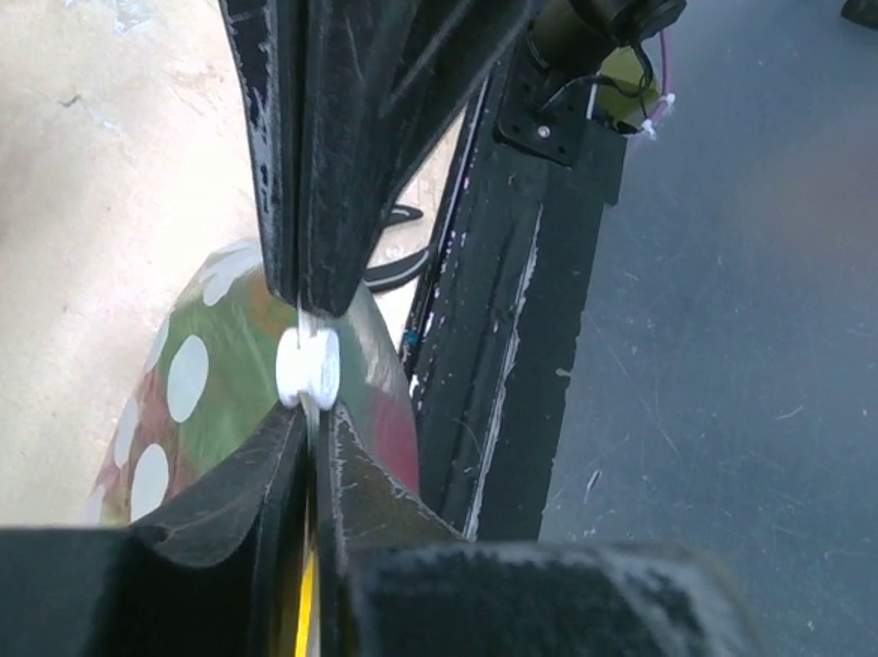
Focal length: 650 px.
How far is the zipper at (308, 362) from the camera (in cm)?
12.7
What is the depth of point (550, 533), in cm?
42.2
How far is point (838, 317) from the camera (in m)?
0.539
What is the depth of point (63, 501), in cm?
35.5
